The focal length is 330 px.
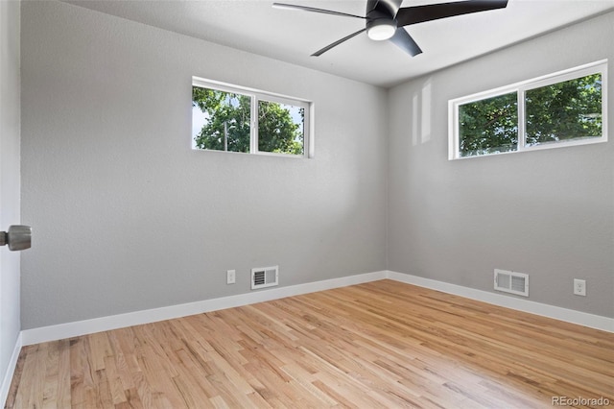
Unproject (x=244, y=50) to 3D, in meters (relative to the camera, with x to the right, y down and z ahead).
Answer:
(-0.62, -1.52, 3.31)

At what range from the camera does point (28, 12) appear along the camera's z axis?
2.38 m

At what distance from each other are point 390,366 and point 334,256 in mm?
2000

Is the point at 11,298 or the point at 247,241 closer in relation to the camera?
the point at 11,298

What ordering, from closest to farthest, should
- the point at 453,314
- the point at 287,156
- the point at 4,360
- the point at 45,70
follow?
the point at 4,360 < the point at 45,70 < the point at 453,314 < the point at 287,156

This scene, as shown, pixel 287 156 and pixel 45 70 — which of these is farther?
pixel 287 156

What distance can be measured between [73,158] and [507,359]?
334 centimetres

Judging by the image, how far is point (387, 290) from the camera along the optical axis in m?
3.86

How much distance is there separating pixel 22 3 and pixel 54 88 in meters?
0.60

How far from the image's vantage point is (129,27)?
2.74 m

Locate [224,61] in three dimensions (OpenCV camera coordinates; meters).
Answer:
(-0.79, -1.37, 3.23)

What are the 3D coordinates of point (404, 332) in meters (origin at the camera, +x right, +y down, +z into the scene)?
(0.75, 0.99, 2.58)

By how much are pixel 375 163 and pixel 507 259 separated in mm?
1888

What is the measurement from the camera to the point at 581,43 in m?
2.78

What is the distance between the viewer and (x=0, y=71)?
5.21ft

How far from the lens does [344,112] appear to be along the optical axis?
411cm

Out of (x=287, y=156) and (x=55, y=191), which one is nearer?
(x=55, y=191)

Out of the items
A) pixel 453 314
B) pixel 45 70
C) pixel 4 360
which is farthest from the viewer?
pixel 453 314

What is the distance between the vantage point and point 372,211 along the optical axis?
14.3 ft

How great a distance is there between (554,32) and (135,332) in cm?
430

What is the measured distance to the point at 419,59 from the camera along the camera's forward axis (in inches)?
137

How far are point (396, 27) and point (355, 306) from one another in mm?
2398

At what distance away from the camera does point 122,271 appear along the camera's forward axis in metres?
2.71
